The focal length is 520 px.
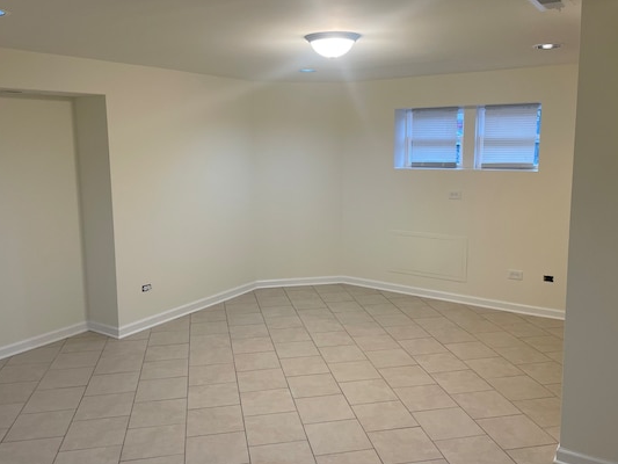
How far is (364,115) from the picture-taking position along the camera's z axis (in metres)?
6.01

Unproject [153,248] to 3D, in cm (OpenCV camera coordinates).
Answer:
(-148, 16, 500)

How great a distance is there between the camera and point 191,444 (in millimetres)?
3121

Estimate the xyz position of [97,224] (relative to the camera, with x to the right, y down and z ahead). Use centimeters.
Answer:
(-190, -7, 472)

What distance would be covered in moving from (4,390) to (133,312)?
1285 mm

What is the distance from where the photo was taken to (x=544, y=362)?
4.21m

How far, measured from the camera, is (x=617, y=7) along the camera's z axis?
2450 millimetres

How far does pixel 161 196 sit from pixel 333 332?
6.80ft

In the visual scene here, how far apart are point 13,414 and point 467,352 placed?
3429 mm

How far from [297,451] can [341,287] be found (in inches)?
134

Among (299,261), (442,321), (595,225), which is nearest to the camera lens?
(595,225)

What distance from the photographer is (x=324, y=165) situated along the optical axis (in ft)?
20.5

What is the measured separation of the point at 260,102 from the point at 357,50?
89.7 inches

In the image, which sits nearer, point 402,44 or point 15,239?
point 402,44

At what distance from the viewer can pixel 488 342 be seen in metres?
4.64

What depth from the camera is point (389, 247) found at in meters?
6.13

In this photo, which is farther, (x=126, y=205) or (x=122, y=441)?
(x=126, y=205)

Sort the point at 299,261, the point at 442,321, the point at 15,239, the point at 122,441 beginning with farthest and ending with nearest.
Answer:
the point at 299,261, the point at 442,321, the point at 15,239, the point at 122,441

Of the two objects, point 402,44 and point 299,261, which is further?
point 299,261

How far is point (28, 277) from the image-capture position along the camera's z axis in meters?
4.49

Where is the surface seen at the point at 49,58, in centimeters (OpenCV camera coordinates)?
(-198, -132, 398)

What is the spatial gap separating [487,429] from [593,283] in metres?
1.17

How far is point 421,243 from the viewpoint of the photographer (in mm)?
5886
